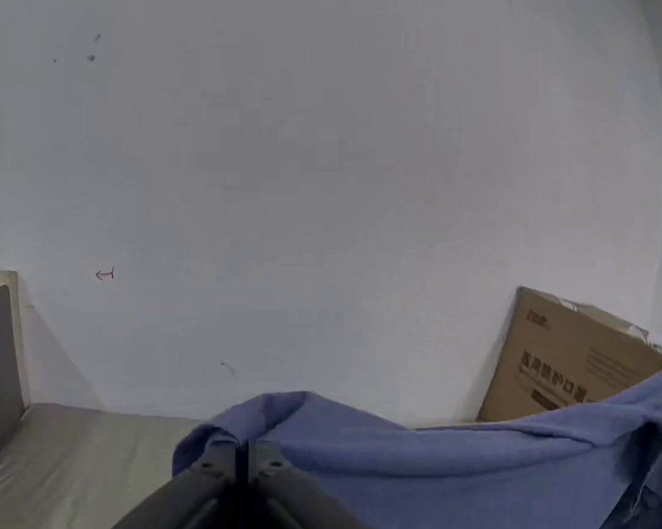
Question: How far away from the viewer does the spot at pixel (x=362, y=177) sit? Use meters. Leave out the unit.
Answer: 0.855

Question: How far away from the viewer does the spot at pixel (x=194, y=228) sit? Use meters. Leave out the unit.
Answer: 0.755

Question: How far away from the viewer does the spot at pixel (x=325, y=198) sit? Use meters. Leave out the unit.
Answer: 0.837

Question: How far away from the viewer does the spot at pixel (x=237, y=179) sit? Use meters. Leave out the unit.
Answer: 0.765

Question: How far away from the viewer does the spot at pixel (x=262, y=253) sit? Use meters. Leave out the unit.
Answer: 0.815

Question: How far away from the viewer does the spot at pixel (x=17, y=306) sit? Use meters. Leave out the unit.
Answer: 0.626

